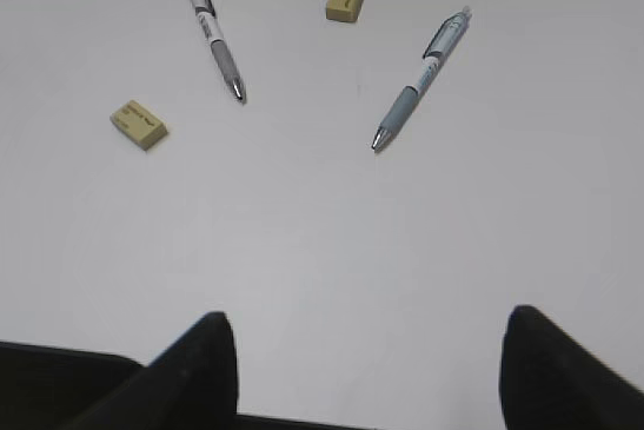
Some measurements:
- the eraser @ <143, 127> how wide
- 2.1cm
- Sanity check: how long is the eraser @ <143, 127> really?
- 3.3cm
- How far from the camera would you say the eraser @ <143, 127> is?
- 38.7cm
